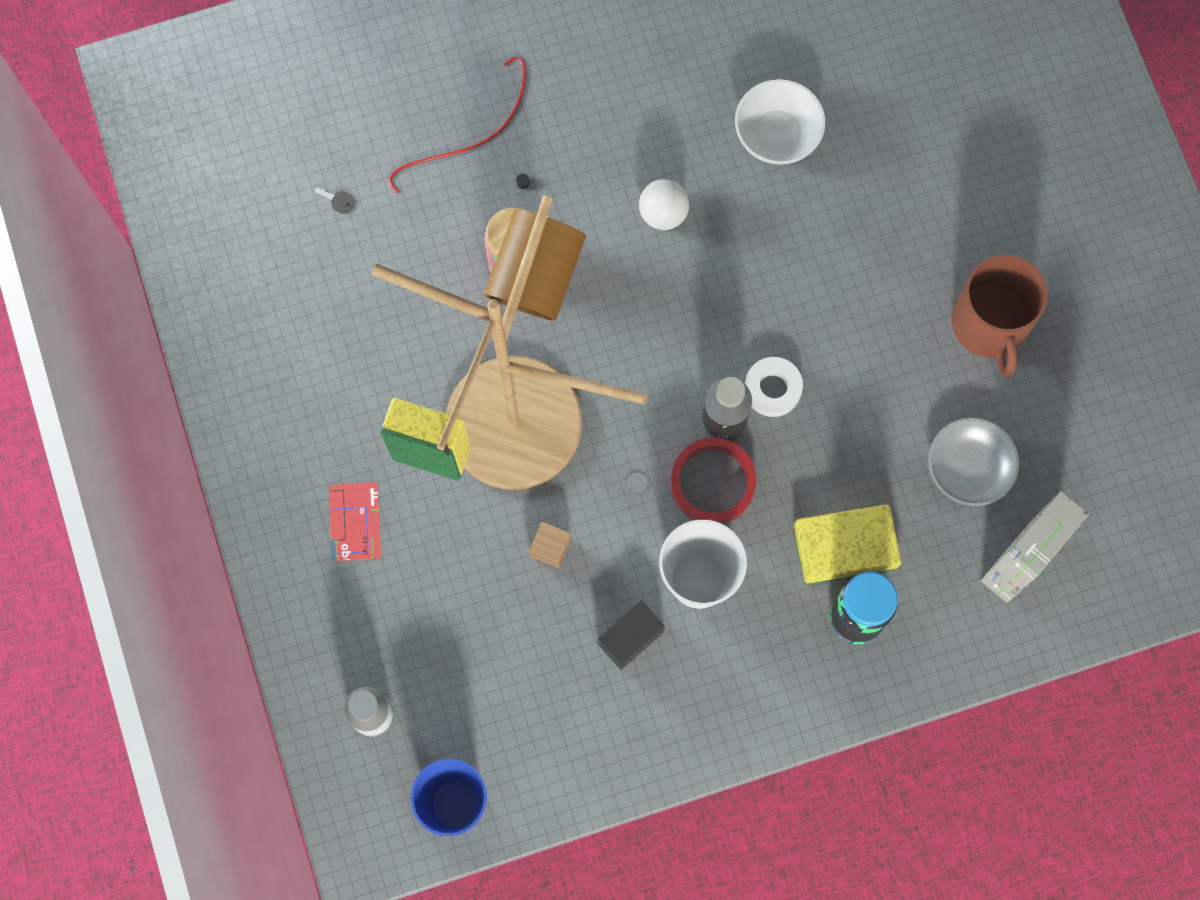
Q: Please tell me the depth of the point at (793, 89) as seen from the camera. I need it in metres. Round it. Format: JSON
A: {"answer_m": 2.4}
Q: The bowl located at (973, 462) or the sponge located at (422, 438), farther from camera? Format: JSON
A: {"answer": "bowl"}
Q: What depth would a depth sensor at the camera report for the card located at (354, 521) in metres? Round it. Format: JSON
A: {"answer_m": 2.3}
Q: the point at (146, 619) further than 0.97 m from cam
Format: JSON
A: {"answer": true}
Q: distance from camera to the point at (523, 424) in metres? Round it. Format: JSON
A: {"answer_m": 2.3}
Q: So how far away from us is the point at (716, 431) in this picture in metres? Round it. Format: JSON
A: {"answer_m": 2.3}
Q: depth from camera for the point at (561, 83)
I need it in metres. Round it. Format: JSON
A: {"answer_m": 2.4}
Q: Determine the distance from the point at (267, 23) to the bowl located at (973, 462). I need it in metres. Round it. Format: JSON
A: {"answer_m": 1.0}
